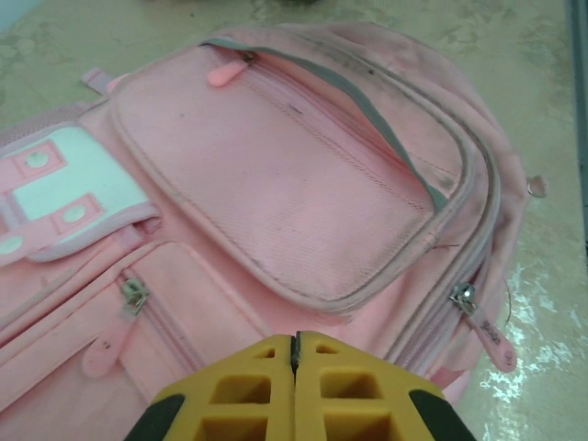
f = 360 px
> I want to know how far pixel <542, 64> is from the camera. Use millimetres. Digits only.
379
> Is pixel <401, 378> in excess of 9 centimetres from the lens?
Nope
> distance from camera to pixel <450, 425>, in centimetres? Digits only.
5
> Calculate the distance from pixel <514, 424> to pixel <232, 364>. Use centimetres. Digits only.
21
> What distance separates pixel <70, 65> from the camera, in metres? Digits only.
0.44
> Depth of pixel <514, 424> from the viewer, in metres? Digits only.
0.21
